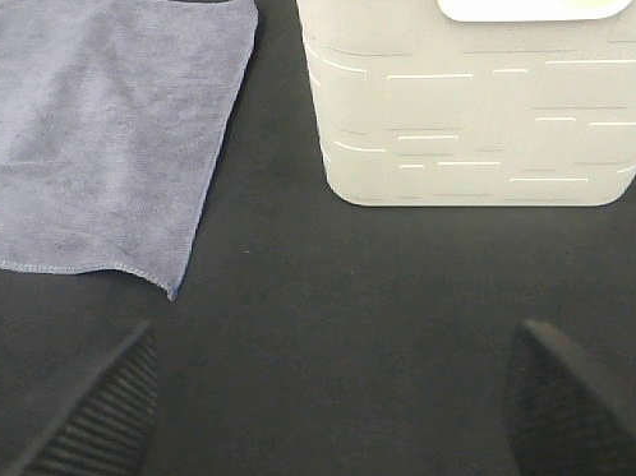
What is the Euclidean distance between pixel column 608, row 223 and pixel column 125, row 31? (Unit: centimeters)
Estimated: 45.2cm.

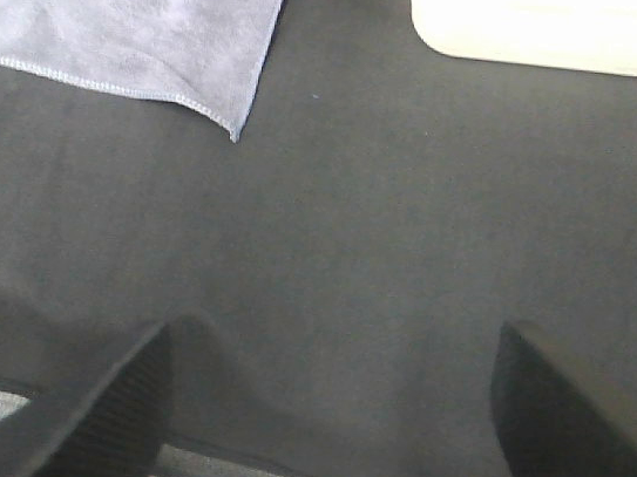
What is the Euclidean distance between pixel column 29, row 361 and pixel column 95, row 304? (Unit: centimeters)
Estimated: 4.7cm.

